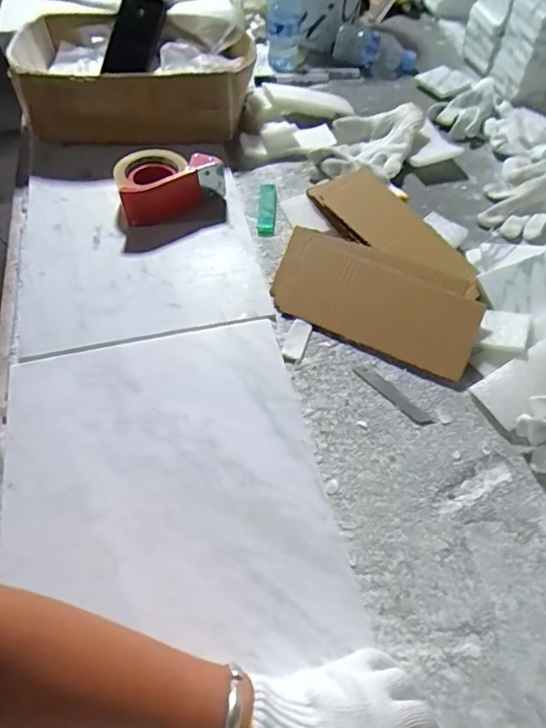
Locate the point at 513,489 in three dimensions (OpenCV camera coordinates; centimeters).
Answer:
(24.4, 12.8, 51.4)

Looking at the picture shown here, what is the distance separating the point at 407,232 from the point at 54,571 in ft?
1.91

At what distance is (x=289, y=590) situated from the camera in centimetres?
44.7

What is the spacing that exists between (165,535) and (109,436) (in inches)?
4.91

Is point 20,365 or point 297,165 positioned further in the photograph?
point 297,165

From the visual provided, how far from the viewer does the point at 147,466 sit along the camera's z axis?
513mm

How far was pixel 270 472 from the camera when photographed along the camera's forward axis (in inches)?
19.96

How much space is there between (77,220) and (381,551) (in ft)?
1.93

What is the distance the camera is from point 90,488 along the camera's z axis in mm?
498

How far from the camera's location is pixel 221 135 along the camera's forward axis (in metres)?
0.84

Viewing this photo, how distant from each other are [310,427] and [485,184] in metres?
0.51

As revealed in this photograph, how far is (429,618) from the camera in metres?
0.44

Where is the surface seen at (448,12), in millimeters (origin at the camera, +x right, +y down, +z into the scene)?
(361, -720, 1040)

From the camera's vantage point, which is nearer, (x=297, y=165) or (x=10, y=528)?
(x=10, y=528)

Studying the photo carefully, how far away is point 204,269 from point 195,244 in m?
0.05

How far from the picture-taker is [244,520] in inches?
18.74

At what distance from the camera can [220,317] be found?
62.1cm

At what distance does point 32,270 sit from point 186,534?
41.7cm

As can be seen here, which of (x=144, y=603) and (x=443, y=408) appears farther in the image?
(x=443, y=408)

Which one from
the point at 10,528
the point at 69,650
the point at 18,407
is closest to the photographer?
the point at 69,650

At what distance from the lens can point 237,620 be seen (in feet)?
1.41

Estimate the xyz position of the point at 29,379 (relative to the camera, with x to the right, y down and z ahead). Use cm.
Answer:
(-27.7, 1.7, 57.6)

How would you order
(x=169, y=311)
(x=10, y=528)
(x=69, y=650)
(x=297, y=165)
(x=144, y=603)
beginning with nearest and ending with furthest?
(x=69, y=650), (x=144, y=603), (x=10, y=528), (x=169, y=311), (x=297, y=165)
